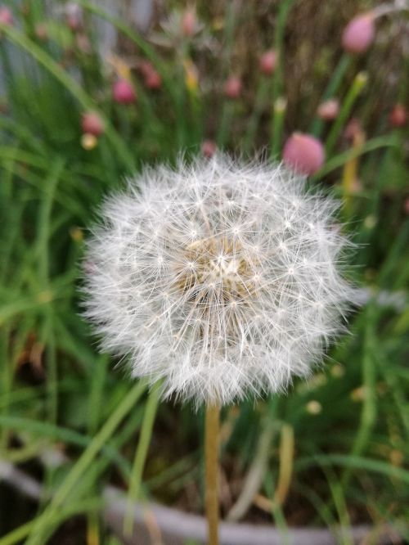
1. What's the actual width across the dandelion flower center at (217, 273)?
1.4 centimetres
2. How far does the camera sit from the dandelion flower center at (217, 273)?
The depth is 15.4 centimetres.
